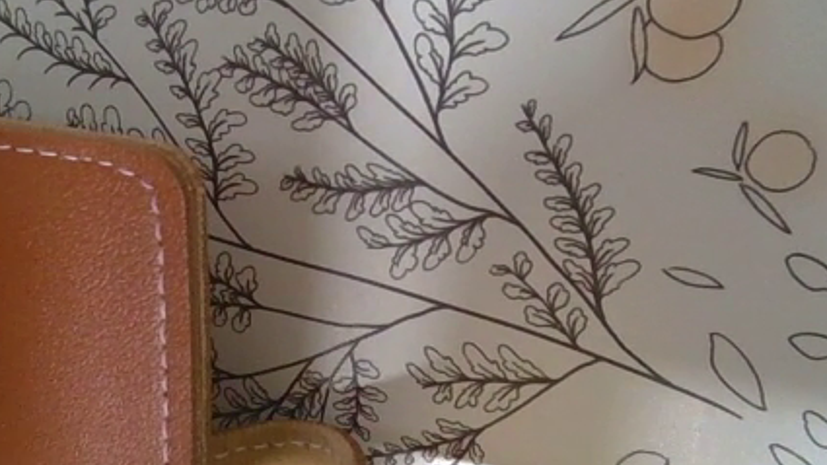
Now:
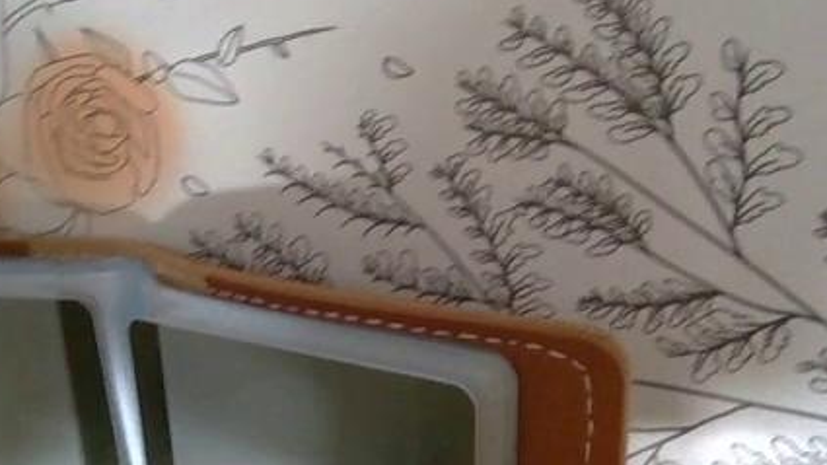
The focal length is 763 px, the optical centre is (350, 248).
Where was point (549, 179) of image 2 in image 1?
[257, 39]
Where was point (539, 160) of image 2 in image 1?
[247, 16]
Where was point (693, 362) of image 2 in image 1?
[392, 256]
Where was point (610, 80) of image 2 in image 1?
out of view
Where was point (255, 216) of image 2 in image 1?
out of view
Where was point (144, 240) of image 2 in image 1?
out of view
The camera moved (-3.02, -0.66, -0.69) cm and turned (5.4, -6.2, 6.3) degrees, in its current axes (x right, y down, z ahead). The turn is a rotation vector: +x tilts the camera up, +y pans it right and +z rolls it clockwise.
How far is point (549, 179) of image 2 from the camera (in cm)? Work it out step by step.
Match in image 1: (257, 39)
Lens distortion: small
Without the rotation = (257, 39) rotated by (-5.4, 6.2, -6.3) degrees = (323, 123)
Parallax in x = 323 - 549 = -226 px
Pixels from centre = 323 - 350 = -27 px
Depth = (focal length * move right - pixels from centre * move ahead) / parallax = (763 * (-3.02) - (-27) * (-0.69)) / (-226) = (-2304.26 - 18.63) / (-226) = -2322.89 / (-226) = 10.3 cm
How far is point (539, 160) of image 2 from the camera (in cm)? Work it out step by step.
Match in image 1: (247, 16)
Lens distortion: small
Without the rotation = (247, 16) rotated by (-5.4, 6.2, -6.3) degrees = (311, 102)
Parallax in x = 311 - 539 = -228 px
Pixels from centre = 311 - 350 = -39 px
Depth = (focal length * move right - pixels from centre * move ahead) / parallax = (763 * (-3.02) - (-39) * (-0.69)) / (-228) = (-2304.26 - 26.91) / (-228) = -2331.17 / (-228) = 10.2 cm
